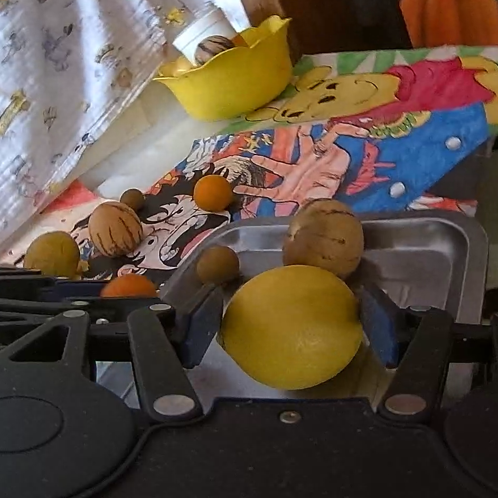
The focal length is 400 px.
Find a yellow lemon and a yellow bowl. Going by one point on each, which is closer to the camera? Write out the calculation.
Yellow lemon: pixel (290, 326), depth ~ 12.7 cm
Yellow bowl: pixel (240, 78), depth ~ 48.4 cm
Depths: 12.7 < 48.4
Closer to the camera: yellow lemon
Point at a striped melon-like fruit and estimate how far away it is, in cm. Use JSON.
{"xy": [114, 226], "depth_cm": 32.9}
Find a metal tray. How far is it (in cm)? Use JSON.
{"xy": [425, 257], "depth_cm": 20.9}
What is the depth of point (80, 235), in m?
0.431
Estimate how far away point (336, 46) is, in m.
0.716
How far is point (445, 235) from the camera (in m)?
0.206
